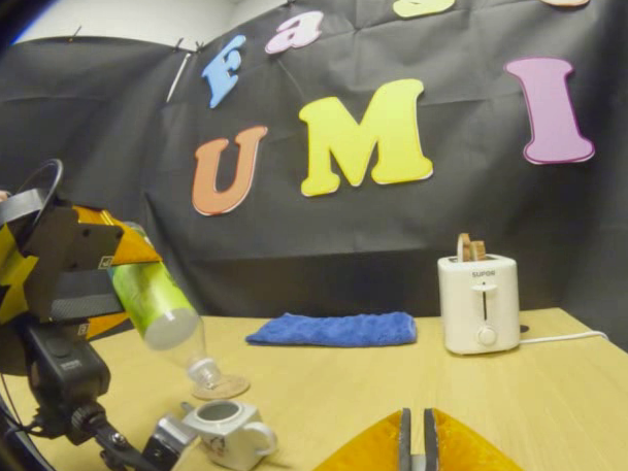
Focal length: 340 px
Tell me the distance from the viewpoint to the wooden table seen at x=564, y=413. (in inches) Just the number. 8.2
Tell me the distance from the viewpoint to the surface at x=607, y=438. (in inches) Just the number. 5.5
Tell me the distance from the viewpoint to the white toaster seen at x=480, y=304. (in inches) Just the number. 17.2
